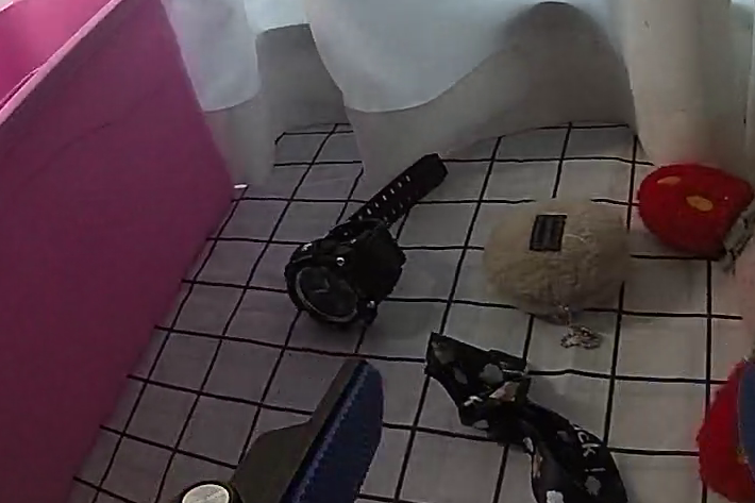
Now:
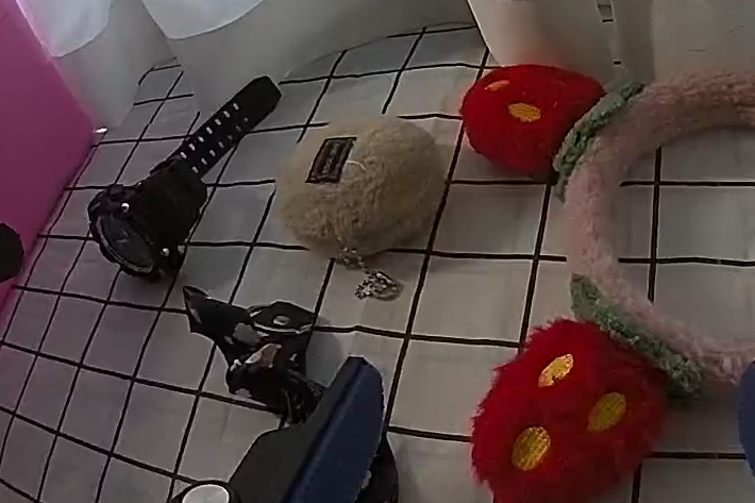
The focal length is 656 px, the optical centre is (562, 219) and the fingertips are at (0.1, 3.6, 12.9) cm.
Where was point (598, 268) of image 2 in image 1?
out of view
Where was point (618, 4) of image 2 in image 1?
out of view
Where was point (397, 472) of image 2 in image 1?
[622, 482]
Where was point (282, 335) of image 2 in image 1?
[514, 375]
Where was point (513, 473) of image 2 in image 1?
[736, 476]
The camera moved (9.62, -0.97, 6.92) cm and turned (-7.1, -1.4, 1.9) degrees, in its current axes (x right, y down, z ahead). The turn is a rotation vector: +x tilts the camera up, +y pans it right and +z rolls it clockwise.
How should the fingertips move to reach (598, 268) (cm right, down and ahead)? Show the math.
In image 1: out of view, so can't triangulate
Estimated depth ~ 22.3 cm
Right of the camera = (x - centre x) * depth / focal length = (598 - 562) * 22.3 / 656 = 1.2 cm
Down from the camera = (y - centre y) * depth / focal length = (268 - 219) * 22.3 / 656 = 1.7 cm
From the fingertips = (right, down, depth) - fingertips = (1.2, 1.7, 22.3) - (0.1, 3.6, 12.9) = (1.1, -1.9, 9.4) cm
Between the fingers? no
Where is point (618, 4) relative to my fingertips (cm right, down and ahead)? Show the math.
In image 1: out of view, so can't triangulate
Estimated depth ~ 27.6 cm
Right of the camera ~ 2.4 cm
Down from the camera ~ -9.4 cm
From the fingertips = (right, down, depth) - fingertips = (2.4, -9.4, 27.6) - (0.1, 3.6, 12.9) = (2.3, -13.0, 14.7) cm
Between the fingers? no
